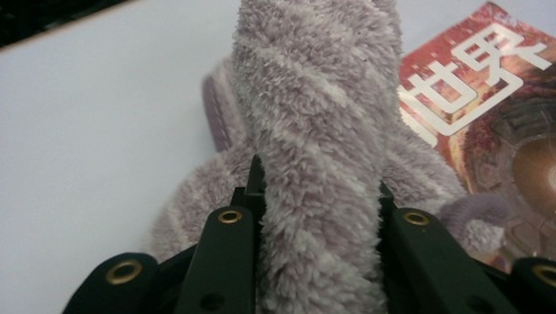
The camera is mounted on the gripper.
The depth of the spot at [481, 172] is 0.132 meters.
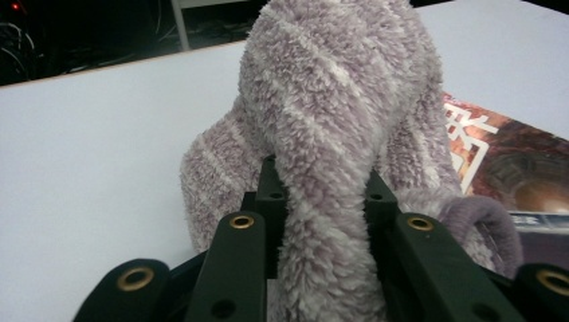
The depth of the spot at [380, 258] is 0.079 meters.
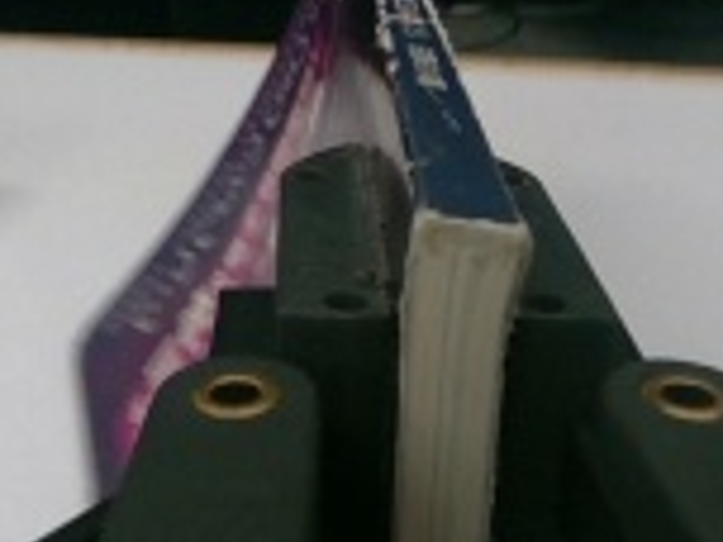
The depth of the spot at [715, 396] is 0.075 meters.
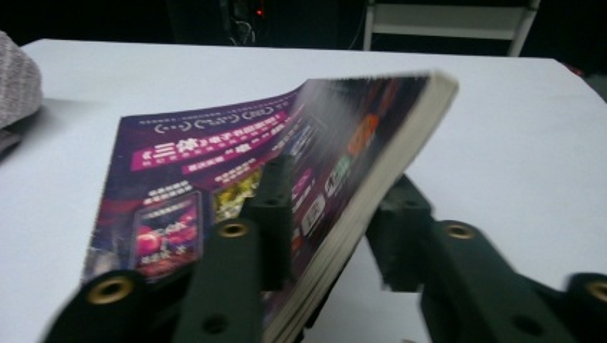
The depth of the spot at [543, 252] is 0.177 meters.
